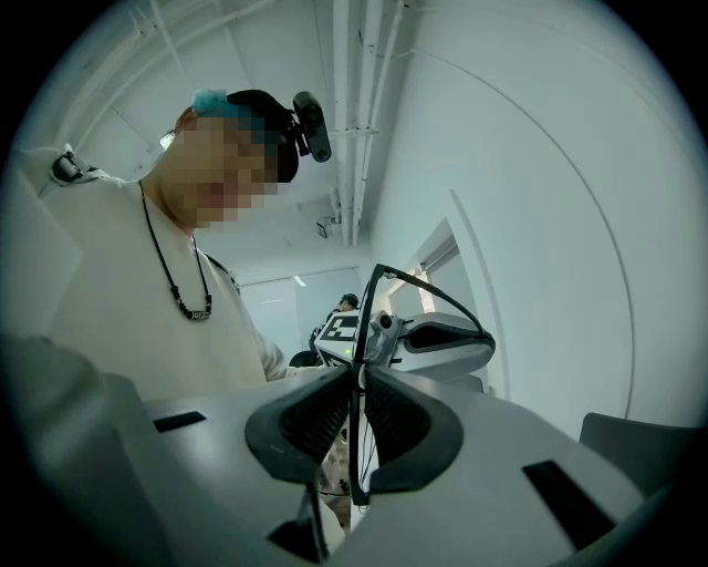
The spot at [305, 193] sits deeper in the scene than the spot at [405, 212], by 1.2 m.
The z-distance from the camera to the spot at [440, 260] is 1.3 m.
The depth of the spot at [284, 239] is 3.0 m.
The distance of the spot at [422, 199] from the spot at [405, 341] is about 1.1 m.
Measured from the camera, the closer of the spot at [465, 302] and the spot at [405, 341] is the spot at [405, 341].
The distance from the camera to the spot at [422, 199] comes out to 1.0 m.
